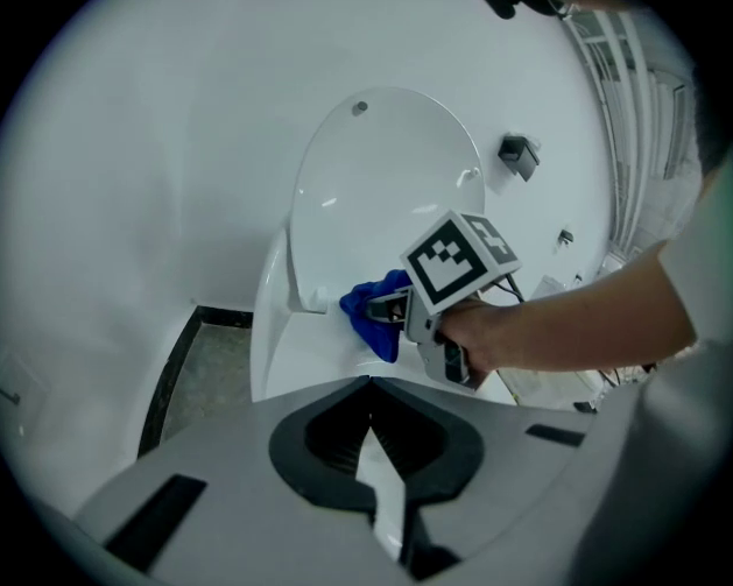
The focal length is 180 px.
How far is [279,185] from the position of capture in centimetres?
42.1

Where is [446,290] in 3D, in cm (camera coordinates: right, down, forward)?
(6.0, -0.2, 12.3)

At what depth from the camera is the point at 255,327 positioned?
7.34 inches

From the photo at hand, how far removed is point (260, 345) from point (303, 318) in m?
0.068

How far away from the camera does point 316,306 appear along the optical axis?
25.8 centimetres

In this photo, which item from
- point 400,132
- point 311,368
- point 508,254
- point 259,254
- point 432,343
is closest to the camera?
point 508,254

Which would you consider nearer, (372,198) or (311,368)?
(311,368)

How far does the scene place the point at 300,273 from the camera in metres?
0.247

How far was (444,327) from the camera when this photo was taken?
0.150 metres

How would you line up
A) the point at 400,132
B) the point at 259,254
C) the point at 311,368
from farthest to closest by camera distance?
the point at 259,254
the point at 400,132
the point at 311,368

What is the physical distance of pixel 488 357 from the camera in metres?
0.128

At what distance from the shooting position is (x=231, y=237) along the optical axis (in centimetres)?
45.7

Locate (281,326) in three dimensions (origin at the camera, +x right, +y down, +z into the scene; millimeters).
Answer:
(-110, 44, 213)

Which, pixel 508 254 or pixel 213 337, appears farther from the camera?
pixel 213 337

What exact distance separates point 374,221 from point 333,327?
0.587 ft

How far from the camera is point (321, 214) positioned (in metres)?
0.232

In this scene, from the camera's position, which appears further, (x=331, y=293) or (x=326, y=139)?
(x=331, y=293)

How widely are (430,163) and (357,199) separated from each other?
0.518ft

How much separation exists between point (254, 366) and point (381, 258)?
24.6cm

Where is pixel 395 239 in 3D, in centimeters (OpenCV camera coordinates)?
(5.1, -9.5, 30.0)

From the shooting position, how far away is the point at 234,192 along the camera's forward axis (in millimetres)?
392

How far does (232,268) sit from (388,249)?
0.536m

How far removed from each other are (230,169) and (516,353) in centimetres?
67.2
